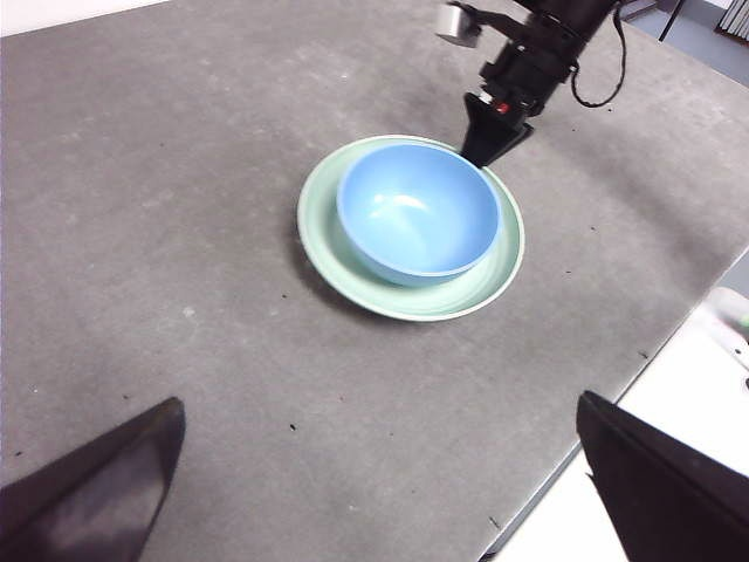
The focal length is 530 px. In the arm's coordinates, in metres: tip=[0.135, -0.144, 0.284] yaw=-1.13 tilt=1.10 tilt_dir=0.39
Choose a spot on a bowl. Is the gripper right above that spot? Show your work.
Bowl: pixel (419, 213)
Going straight down, the gripper lands: below the picture
Error right in the picture ~ 0.060 m
Error up in the picture ~ 0.347 m
Picture right, in the arm's axes = (cos(yaw), sin(yaw)) = (cos(-1.13), sin(-1.13)) = (0.427, -0.904)
Picture up, in the arm's axes = (-sin(yaw), cos(yaw)) = (0.904, 0.427)
Move = error right * picture right + error up * picture up = 0.060 * (0.427, -0.904) + 0.347 * (0.904, 0.427) = (0.339, 0.094) m
Target = tip + move = (0.135, -0.144) + (0.339, 0.094) = (0.474, -0.050) m
Length of the move = sqrt(0.339**2 + 0.094**2) = 0.352 m
Lined up (within 0.02 m)? 0.352 >= 0.02, so no
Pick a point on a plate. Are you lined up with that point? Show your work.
Plate: pixel (451, 299)
Going straight down, the gripper lands: below the picture
Error right in the picture ~ 0.086 m
Error up in the picture ~ 0.250 m
Picture right, in the arm's axes = (cos(yaw), sin(yaw)) = (cos(-1.13), sin(-1.13)) = (0.427, -0.904)
Picture up, in the arm's axes = (-sin(yaw), cos(yaw)) = (0.904, 0.427)
Move = error right * picture right + error up * picture up = 0.086 * (0.427, -0.904) + 0.250 * (0.904, 0.427) = (0.263, 0.029) m
Target = tip + move = (0.135, -0.144) + (0.263, 0.029) = (0.398, -0.115) m
Length of the move = sqrt(0.263**2 + 0.029**2) = 0.265 m
Lined up (within 0.02 m)? 0.265 >= 0.02, so no
